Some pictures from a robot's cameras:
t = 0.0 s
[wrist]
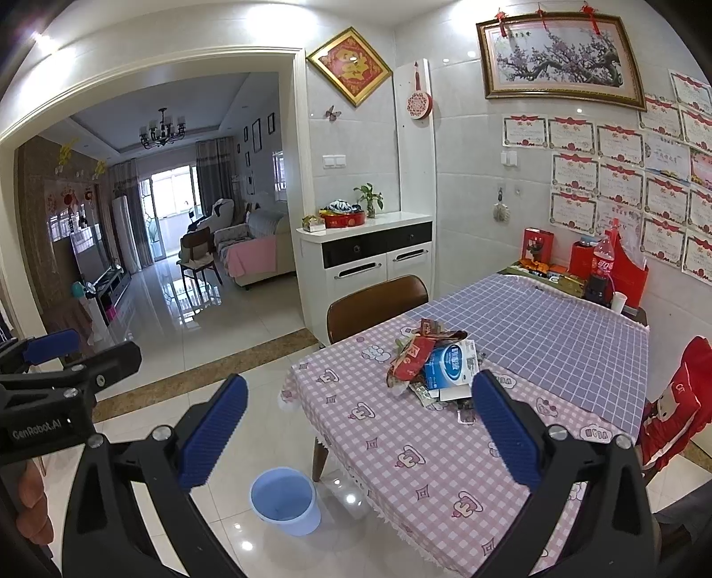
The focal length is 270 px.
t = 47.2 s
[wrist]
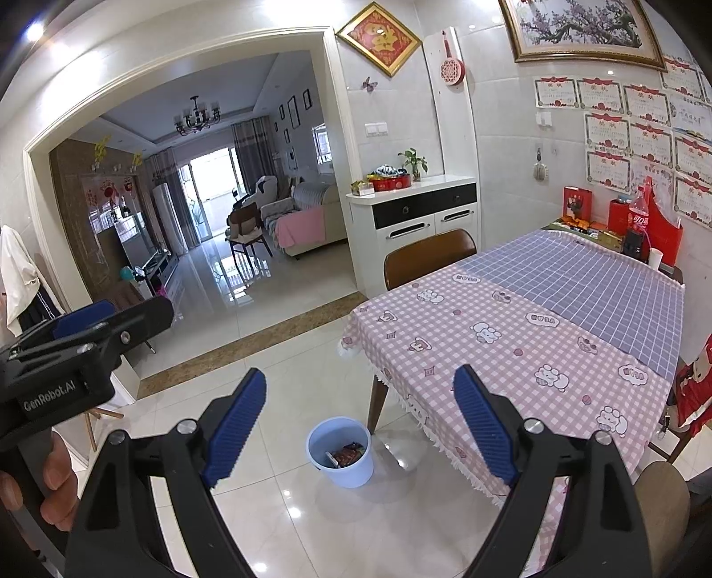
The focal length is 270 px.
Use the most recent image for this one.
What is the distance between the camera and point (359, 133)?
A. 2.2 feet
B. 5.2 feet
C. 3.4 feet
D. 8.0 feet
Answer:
B
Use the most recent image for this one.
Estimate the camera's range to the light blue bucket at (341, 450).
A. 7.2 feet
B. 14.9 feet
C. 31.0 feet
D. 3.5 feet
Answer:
D
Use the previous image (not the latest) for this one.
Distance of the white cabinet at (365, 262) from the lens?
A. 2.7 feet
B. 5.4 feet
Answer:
B
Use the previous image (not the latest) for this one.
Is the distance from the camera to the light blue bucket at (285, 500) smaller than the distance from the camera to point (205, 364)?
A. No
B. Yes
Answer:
B
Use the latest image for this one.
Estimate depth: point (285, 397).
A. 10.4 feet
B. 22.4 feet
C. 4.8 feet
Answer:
C
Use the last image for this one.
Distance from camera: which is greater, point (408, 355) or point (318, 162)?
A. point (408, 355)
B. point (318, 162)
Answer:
B
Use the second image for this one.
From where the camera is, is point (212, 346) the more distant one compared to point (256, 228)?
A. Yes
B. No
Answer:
B
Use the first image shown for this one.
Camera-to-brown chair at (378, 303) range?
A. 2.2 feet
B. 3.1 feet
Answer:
B
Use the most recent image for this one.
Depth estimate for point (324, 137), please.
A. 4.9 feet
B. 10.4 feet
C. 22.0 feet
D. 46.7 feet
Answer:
B
